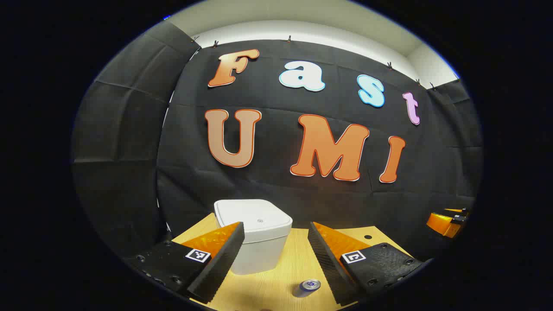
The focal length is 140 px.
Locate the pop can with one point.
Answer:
[307, 287]

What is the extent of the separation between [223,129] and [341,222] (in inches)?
34.73

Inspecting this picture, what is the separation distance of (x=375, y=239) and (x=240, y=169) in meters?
0.907

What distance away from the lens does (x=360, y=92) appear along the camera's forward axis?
557 mm

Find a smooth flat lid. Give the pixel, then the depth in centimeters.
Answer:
(252, 215), 38.0 centimeters

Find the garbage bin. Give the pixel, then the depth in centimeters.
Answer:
[255,235], 30.2 centimeters

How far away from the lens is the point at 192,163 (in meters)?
0.671

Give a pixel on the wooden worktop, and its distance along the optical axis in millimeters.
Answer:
[294, 258], 449 millimeters

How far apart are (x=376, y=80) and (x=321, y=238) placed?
90.4 centimetres

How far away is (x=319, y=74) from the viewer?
0.571 meters

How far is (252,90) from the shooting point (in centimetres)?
61.1

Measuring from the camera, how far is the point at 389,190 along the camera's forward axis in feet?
1.993

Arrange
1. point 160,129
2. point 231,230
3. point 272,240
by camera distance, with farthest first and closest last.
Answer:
point 160,129, point 272,240, point 231,230

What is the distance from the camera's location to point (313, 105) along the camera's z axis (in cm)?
59.8

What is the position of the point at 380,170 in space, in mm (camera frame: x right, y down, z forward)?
(569, 76, 601)

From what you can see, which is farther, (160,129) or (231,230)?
(160,129)

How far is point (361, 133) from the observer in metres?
0.581

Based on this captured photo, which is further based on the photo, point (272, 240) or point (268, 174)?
point (268, 174)

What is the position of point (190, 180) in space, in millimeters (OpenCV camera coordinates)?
(-504, 144, 682)

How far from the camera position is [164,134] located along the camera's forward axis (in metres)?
0.579

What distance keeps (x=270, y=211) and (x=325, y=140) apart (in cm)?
41.9
